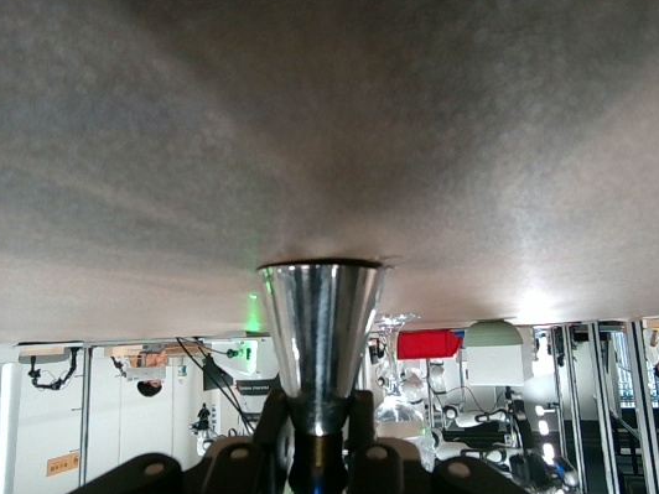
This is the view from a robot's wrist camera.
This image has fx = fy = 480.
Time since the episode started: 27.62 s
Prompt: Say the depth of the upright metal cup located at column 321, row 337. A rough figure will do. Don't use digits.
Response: One hundred thirty millimetres

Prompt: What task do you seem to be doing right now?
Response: Picking up or placing an object

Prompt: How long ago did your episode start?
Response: The episode started 27.62 s ago.

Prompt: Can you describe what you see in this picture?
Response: Seen upside down, a black gripper holds a shiny, flared metal cup against a grey surface, with a bright lab full of equipment, metal frames and a red object in the background.

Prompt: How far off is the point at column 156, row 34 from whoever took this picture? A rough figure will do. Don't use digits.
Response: Thirty-seven millimetres

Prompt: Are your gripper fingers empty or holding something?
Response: Holding something

